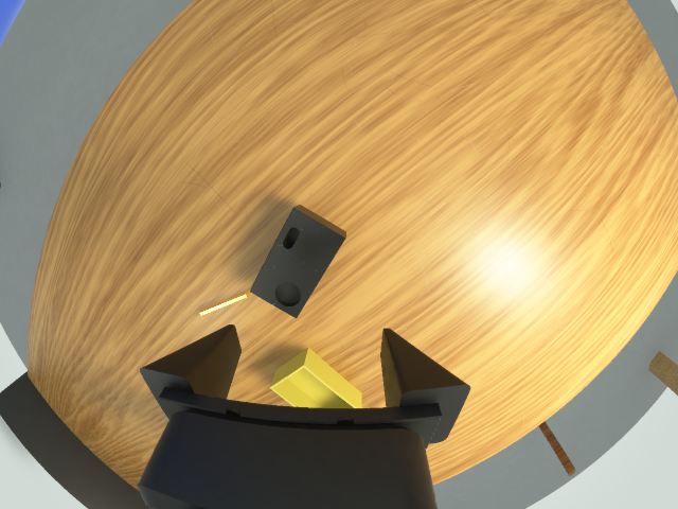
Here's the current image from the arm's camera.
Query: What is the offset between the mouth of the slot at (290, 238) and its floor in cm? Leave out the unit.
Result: 1.4
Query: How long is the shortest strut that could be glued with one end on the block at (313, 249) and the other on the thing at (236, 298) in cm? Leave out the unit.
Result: 1.8
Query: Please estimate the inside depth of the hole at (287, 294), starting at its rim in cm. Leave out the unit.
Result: 0.6
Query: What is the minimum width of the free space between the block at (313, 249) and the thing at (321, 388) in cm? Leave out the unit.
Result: 4.6
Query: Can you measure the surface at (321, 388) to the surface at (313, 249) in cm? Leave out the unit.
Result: 15.9
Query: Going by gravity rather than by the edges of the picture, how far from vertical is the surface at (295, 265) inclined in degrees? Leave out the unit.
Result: 90
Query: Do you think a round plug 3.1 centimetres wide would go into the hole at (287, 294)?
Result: no
